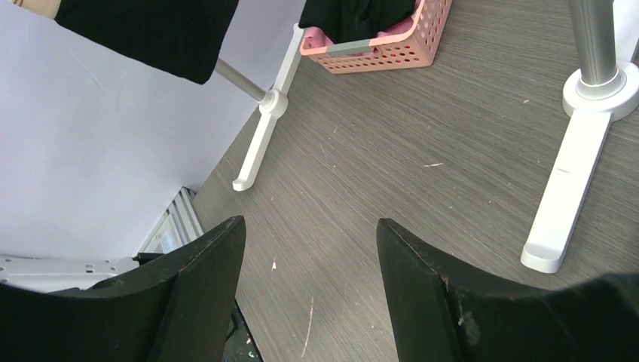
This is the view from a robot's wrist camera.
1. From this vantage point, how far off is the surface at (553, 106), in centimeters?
approx. 35.1 cm
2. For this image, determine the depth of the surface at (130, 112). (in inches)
approx. 26.1 in
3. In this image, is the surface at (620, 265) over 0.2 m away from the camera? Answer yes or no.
yes
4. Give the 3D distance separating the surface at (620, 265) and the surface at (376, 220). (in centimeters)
approx. 24.6 cm
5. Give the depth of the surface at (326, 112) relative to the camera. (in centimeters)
approx. 57.6 cm
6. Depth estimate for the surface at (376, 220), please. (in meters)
approx. 0.443 m
